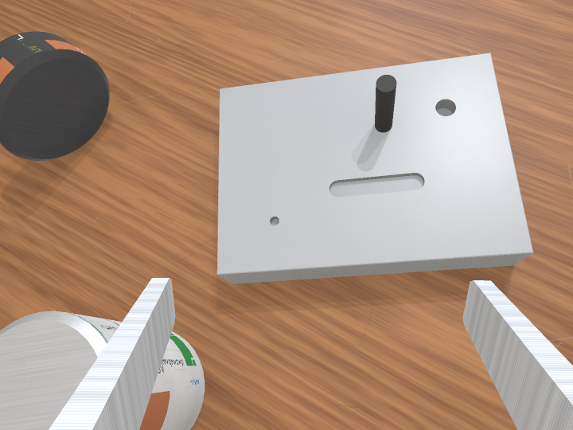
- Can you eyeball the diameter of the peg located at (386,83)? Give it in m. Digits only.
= 0.011
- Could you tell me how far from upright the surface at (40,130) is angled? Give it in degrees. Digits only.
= 0
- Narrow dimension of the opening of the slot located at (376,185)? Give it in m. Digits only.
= 0.011
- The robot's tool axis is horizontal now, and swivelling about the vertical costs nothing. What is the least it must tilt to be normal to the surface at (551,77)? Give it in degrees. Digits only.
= 90
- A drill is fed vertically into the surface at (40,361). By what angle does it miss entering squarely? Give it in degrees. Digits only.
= 0
